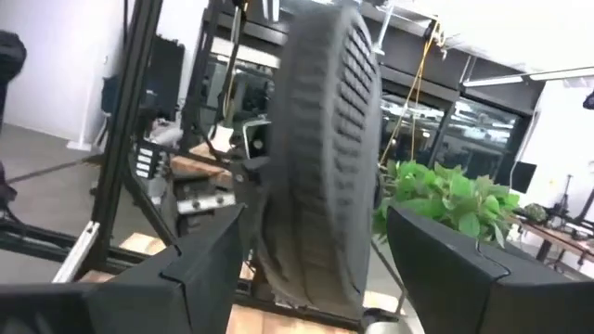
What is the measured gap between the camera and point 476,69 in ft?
14.248

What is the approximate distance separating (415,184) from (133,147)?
535mm

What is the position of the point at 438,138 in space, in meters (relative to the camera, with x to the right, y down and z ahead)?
(2.137, -0.392, 4.515)

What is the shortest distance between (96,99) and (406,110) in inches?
162.00

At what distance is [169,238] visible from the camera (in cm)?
62.8

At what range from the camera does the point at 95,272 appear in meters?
0.619

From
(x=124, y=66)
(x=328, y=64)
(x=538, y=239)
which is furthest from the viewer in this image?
(x=538, y=239)

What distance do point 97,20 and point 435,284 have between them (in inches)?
174.91

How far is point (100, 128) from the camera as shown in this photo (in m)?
3.771

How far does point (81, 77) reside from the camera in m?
3.562

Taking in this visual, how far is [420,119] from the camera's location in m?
4.466

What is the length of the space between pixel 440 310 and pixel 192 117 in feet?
6.340

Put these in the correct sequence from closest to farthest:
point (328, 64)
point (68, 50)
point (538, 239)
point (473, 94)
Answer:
point (328, 64), point (538, 239), point (68, 50), point (473, 94)

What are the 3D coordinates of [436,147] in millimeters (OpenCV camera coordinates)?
(2118, -254, 4534)

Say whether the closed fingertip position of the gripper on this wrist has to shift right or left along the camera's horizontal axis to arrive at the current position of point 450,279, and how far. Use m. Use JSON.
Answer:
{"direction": "right", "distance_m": 0.026}

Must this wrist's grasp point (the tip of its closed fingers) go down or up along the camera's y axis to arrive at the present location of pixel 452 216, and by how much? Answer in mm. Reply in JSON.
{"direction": "down", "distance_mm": 54}

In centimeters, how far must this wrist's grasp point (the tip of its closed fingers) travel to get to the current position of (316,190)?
1.0

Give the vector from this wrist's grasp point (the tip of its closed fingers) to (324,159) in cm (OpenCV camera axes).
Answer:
(-0.1, -2.0, -0.5)

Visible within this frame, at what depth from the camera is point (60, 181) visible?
2.750m

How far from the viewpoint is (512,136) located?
452.6 cm

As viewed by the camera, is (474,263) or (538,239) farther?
(538,239)

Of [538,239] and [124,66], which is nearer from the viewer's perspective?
[124,66]

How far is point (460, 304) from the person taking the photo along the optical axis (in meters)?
0.068

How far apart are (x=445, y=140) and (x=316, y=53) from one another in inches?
195.43

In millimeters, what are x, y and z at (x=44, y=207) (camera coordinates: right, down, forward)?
(-1903, 322, 2264)

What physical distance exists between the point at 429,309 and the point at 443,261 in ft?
0.057
